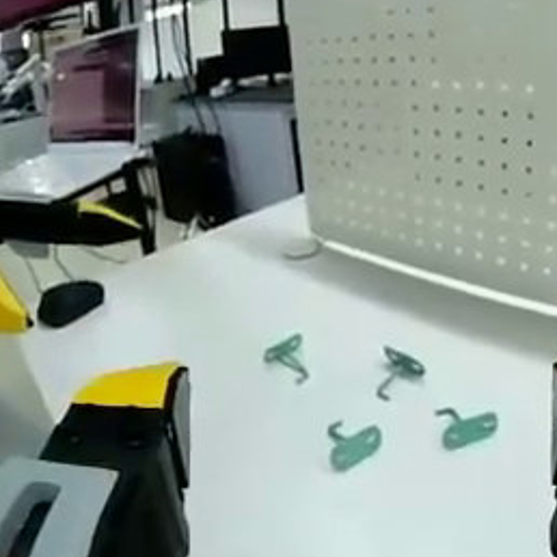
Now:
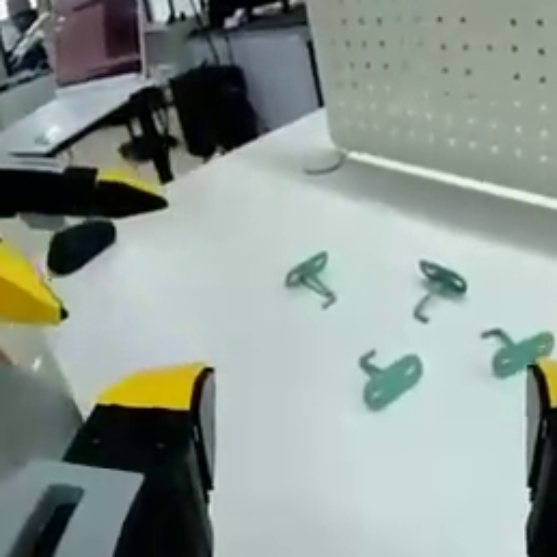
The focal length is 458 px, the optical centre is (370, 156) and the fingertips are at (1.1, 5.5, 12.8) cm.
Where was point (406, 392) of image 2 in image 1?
[367, 458]
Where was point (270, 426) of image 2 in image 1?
[246, 480]
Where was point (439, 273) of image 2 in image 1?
[401, 358]
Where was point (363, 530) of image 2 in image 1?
out of view
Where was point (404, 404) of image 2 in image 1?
[365, 469]
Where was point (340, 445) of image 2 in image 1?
[307, 502]
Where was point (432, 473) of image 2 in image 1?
[387, 526]
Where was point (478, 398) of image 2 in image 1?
[430, 466]
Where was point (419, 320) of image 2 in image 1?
[382, 398]
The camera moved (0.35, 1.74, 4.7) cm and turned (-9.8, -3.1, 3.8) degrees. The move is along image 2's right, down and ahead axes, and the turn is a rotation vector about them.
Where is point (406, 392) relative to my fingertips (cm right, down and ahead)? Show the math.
In image 1: (367, 458)
Lens distortion: too large to triangulate
Depth ≈ 25.9 cm
Right of the camera ≈ 2.2 cm
Down from the camera ≈ 14.8 cm
From the fingertips = (right, down, depth) − fingertips = (2.2, 14.8, 25.9) − (1.1, 5.5, 12.8) = (1.1, 9.3, 13.1) cm
Is that point where the fingertips would close? no
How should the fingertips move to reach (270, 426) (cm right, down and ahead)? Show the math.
In image 1: (246, 480)
Lens distortion: too large to triangulate
Depth ≈ 24.4 cm
Right of the camera ≈ -6.2 cm
Down from the camera ≈ 16.8 cm
From the fingertips = (right, down, depth) − fingertips = (-6.2, 16.8, 24.4) − (1.1, 5.5, 12.8) = (-7.3, 11.3, 11.6) cm
Is that point where the fingertips would close? no
